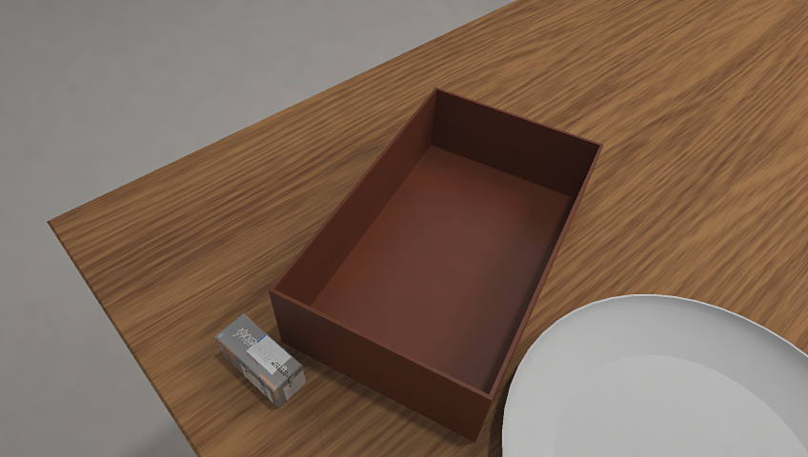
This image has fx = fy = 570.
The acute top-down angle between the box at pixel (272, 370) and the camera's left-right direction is 40°.
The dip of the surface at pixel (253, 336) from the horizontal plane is 0°.
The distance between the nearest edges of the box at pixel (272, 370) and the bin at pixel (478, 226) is 0.010 meters.
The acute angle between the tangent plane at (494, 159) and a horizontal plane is 90°.
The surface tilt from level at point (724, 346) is 27°.
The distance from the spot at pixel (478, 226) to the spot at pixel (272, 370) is 0.205 meters.
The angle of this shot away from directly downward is 40°.
